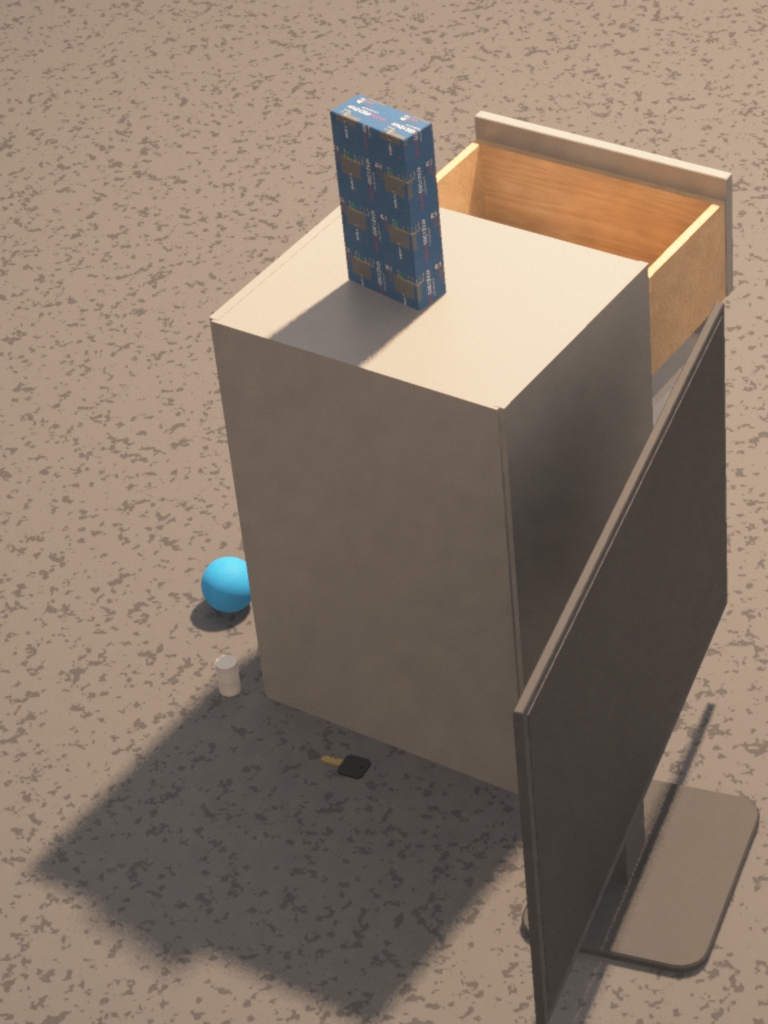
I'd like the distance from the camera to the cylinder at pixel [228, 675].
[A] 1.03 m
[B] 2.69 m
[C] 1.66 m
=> [B]
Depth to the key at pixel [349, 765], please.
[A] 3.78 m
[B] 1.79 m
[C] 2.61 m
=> [C]
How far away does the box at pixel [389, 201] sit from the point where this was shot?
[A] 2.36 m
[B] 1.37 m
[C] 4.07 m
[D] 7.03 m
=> [A]
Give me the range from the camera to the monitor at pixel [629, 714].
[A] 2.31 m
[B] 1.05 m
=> [A]
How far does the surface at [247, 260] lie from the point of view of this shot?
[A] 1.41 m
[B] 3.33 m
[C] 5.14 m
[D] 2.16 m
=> [B]
